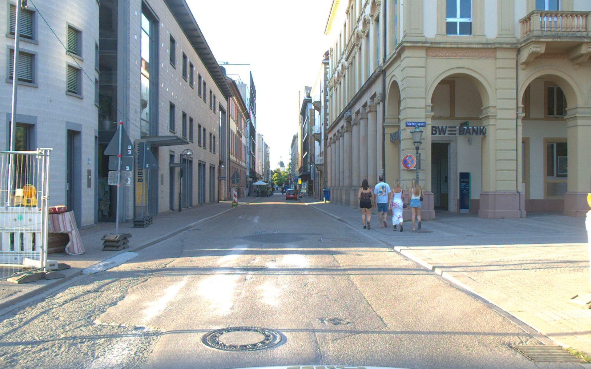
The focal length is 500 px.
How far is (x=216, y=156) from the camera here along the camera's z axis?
1881 inches

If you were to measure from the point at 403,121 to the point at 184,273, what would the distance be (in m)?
14.9

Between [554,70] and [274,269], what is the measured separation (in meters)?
17.8

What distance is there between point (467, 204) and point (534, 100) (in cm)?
619

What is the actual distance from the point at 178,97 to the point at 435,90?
1506 cm

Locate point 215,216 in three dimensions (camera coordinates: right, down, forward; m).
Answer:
(-4.67, 1.82, 27.20)

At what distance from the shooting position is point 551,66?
21.2 metres

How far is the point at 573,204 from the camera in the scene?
70.7ft

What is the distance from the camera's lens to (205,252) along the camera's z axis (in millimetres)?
11121

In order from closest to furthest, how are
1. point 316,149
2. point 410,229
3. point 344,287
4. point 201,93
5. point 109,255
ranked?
point 344,287, point 109,255, point 410,229, point 201,93, point 316,149

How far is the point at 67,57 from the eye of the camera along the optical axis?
51.5 feet

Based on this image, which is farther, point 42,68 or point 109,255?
point 42,68

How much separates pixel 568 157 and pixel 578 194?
1739 mm

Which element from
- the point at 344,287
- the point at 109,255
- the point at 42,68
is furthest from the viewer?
the point at 42,68

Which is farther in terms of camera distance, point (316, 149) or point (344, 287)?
point (316, 149)

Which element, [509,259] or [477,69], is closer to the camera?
[509,259]

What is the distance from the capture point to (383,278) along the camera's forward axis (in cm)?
803

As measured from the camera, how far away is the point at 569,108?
21.9 meters

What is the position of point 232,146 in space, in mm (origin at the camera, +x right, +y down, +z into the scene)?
(-8744, -4350, 64044)

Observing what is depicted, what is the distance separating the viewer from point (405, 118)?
69.1ft

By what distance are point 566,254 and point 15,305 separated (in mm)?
9699

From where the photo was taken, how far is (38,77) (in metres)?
14.6

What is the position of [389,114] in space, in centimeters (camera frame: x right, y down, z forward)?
(446, -317, 2479)
